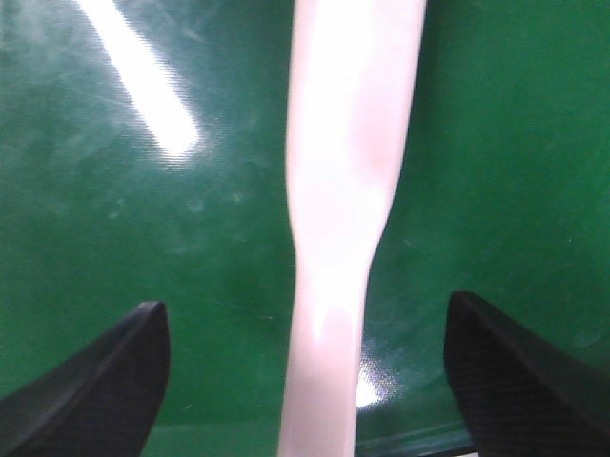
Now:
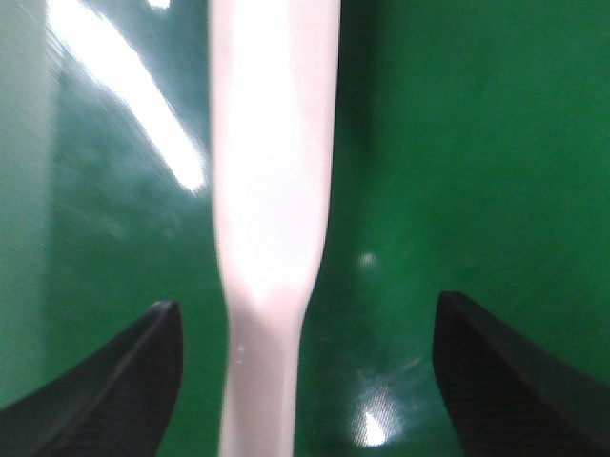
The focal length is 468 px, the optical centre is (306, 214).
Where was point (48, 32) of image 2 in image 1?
out of view
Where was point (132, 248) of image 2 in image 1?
[75, 226]
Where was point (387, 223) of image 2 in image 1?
hidden
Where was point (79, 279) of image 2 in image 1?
[22, 255]
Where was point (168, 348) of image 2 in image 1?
on the gripper
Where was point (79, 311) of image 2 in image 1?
[24, 287]
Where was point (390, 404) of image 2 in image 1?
hidden
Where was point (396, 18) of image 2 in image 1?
out of view
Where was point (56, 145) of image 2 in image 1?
out of view
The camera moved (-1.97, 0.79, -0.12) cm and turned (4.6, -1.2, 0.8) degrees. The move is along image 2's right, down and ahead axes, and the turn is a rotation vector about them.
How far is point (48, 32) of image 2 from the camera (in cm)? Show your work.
In image 1: out of view, so can't triangulate
Depth by eye ≈ 20.1 cm
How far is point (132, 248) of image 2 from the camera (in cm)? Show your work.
In image 1: (75, 226)
Lens distortion: small
Without the rotation = (75, 226) rotated by (-4.6, 1.2, -0.8) degrees = (86, 267)
Parallax in x = 86 − 132 = -46 px
Pixels from centre = 86 − 306 = -220 px
Depth = (focal length × move right − pixels from centre × move ahead) / parallax = (468 × (-1.97) − (-220) × (-0.12)) / (-46) = (-921.96 − 26.4) / (-46) = -948.36 / (-46) = 20.6 cm
